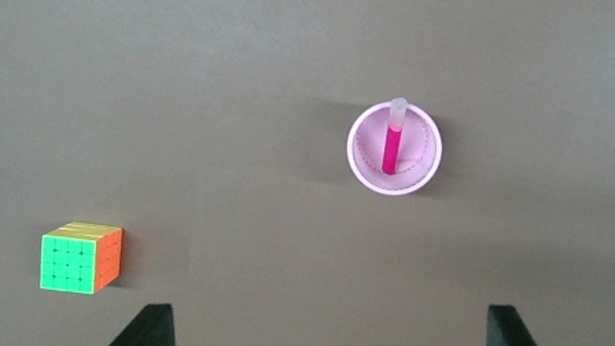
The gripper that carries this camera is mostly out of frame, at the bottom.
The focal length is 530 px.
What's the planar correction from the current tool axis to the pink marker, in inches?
right by 1.6 in; up by 2.5 in

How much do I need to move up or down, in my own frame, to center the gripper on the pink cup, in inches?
up by 0.3 in

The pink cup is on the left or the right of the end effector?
right

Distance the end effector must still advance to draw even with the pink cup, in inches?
roughly 17.2 in

